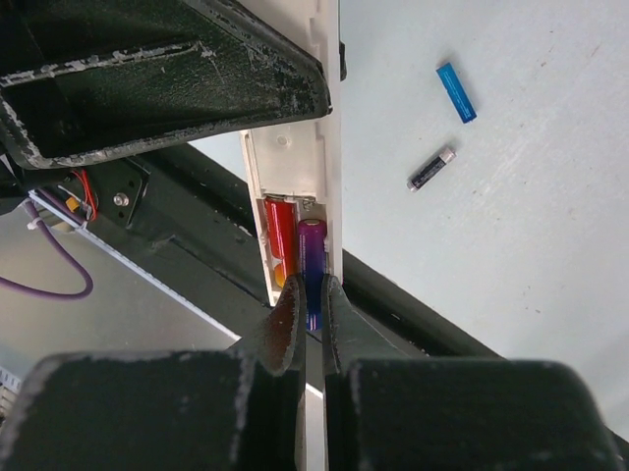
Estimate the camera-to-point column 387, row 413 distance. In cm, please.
3.1 cm
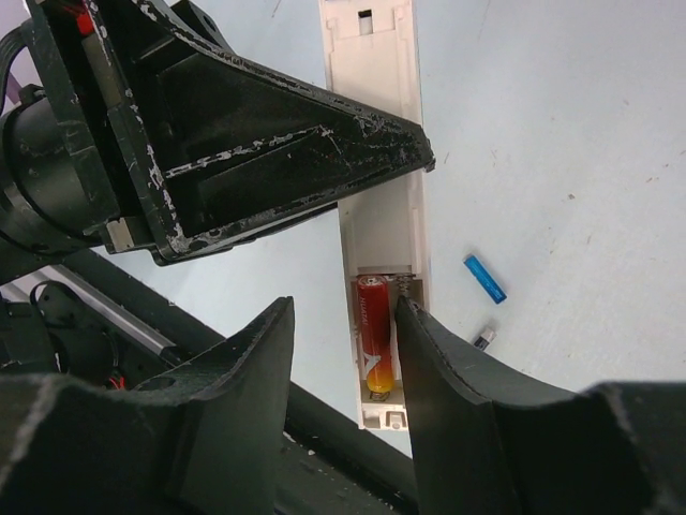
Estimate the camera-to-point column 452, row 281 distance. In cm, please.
34.8 cm
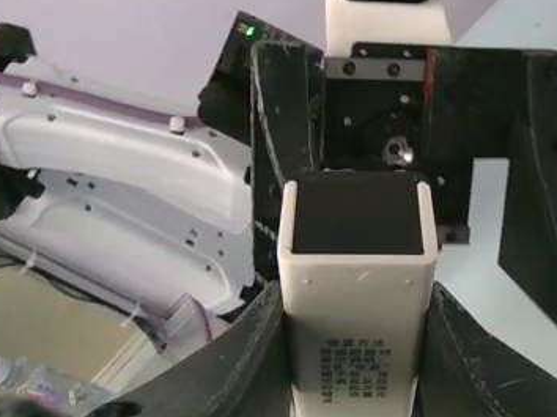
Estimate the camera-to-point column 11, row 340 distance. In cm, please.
91.9 cm
